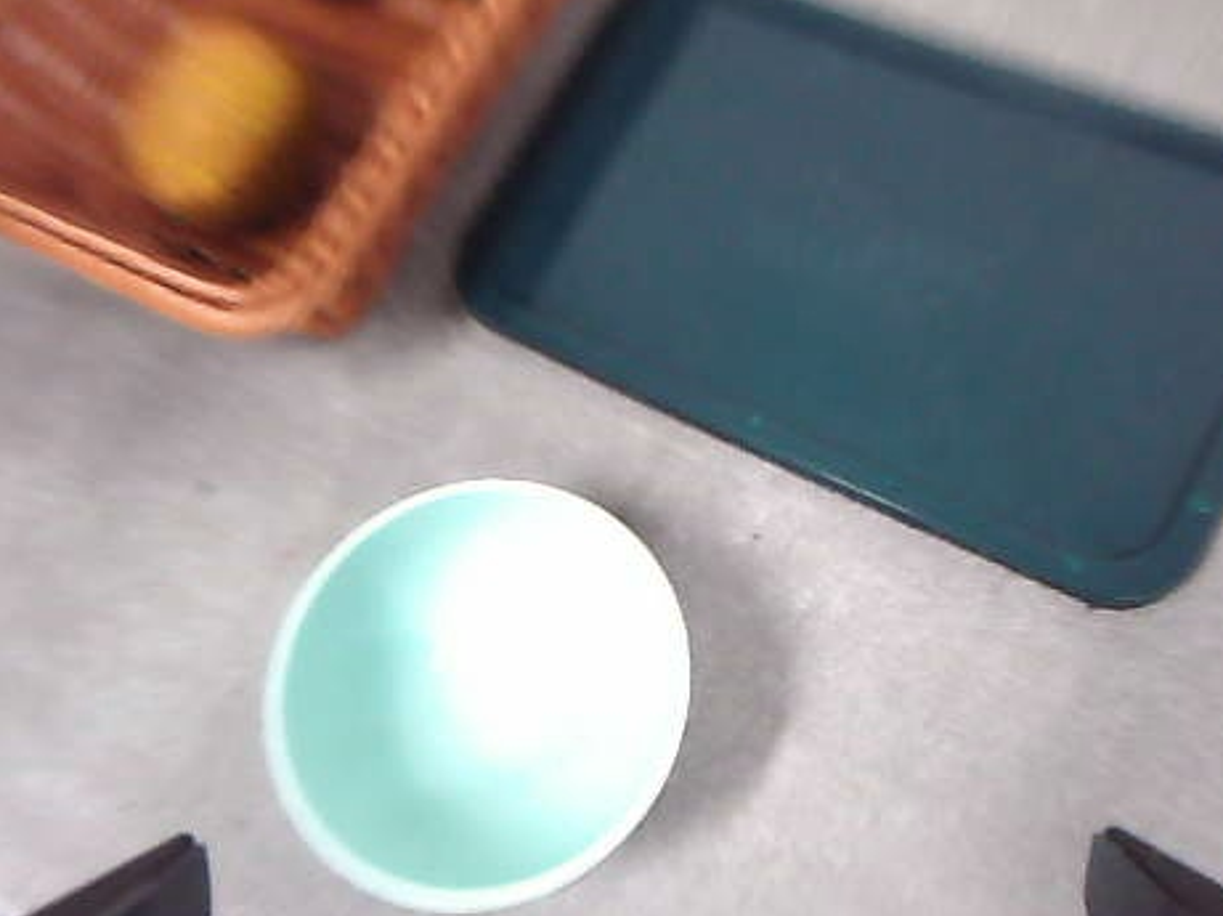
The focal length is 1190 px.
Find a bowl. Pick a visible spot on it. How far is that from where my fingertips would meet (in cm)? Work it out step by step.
Where the fingertips would meet: at (657, 871), depth ≈ 12.3 cm
Bowl: at (481, 667), depth ≈ 38.4 cm
Forward = object depth − fingertip depth = 38.4 − 12.3 = 26.1 cm
Right of the fingertips ≈ -5.4 cm
Down from the fingertips ≈ -0.3 cm
Total distance = √(forward² + right² + down²) = √(26.1² + (-5.4)² + (-0.3)²) = 26.7 cm
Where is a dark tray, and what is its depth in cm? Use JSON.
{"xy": [1012, 306], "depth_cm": 38.7}
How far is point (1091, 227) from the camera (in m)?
0.39
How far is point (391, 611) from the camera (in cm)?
36.1
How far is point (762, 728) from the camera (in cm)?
36.3
